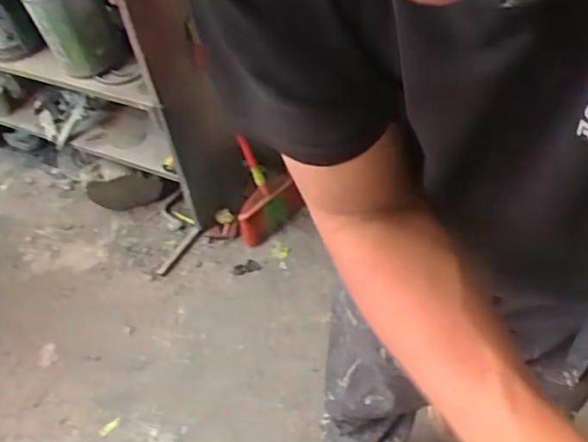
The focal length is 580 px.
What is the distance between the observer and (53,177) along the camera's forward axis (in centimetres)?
174.0

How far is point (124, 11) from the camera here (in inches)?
42.22

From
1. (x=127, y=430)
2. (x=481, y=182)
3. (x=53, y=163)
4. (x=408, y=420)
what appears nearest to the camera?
(x=481, y=182)

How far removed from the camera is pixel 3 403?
139.5 cm

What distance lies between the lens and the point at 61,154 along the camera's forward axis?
1754mm

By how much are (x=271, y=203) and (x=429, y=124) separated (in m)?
1.350

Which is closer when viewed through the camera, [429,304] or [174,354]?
[429,304]

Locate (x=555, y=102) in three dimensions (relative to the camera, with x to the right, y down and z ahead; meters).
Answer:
(0.120, -0.054, 0.263)

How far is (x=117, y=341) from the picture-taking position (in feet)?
4.998

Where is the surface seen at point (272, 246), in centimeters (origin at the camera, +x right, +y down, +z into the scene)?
(-6.1, 7.6, 167.4)

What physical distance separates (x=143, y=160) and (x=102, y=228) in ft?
0.842

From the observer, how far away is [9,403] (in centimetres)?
140.1

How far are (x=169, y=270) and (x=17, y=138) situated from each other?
0.625m

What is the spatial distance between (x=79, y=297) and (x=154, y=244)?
0.274 meters

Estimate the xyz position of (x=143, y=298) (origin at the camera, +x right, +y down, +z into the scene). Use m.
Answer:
(-0.415, 0.215, 1.599)

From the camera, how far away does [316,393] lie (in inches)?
54.69

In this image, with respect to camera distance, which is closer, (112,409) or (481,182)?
(481,182)

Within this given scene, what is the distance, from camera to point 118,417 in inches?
55.53

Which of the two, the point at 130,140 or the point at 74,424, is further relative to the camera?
the point at 130,140

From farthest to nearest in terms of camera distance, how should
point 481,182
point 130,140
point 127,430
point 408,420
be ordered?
point 130,140, point 127,430, point 408,420, point 481,182

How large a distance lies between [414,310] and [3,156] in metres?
1.710

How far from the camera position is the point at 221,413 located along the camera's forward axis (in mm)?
1418

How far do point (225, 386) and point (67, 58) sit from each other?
849mm
